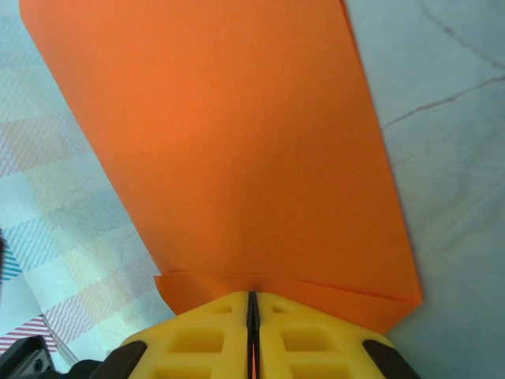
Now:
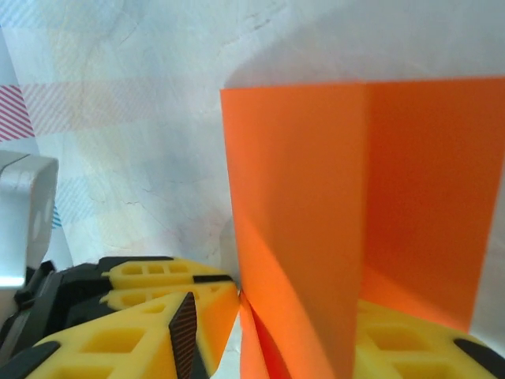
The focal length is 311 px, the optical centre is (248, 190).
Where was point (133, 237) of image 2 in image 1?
[67, 264]
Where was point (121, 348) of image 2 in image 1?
on the gripper
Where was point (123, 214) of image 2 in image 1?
[53, 242]
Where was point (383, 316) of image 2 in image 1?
on the gripper
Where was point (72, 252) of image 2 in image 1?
[36, 297]
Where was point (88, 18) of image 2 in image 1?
out of view
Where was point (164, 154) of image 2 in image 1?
[56, 163]
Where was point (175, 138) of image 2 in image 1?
[58, 142]
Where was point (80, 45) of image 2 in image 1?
out of view
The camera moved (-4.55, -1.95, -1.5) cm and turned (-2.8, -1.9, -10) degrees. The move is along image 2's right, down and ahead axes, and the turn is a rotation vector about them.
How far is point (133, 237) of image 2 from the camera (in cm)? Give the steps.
Same point in image 1: (67, 264)
Lens distortion: small
Corrected for the turn = (67, 264) rotated by (2.8, 1.9, 10) degrees = (73, 216)
Parallax in x = 73 - 133 = -60 px
Pixels from centre = 73 - 248 = -175 px
Depth = (focal length · move right - pixels from centre · move ahead) / parallax = (311 · (-4.55) - (-175) · (-1.5)) / (-60) = (-1415.05 - 262.5) / (-60) = -1677.55 / (-60) = 28.0 cm
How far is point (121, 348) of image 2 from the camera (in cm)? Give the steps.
Same point in image 1: it moves with the camera, so can't triangulate
Estimated depth ≈ 7.1 cm
